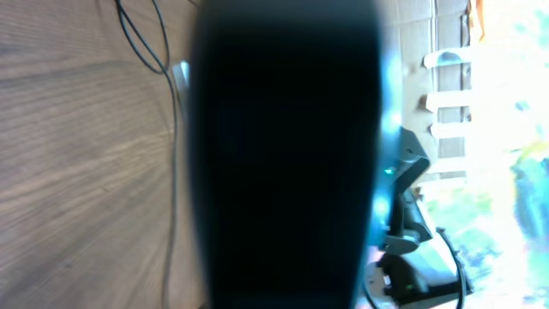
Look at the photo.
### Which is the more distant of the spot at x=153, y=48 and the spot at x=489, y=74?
The spot at x=489, y=74 is farther.

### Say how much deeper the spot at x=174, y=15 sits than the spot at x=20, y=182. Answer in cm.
Estimated 41.3 centimeters.

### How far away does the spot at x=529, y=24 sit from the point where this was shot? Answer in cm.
The camera is 90.5 centimeters from the spot at x=529, y=24.

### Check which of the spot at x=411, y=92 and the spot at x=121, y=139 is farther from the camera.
That would be the spot at x=411, y=92.

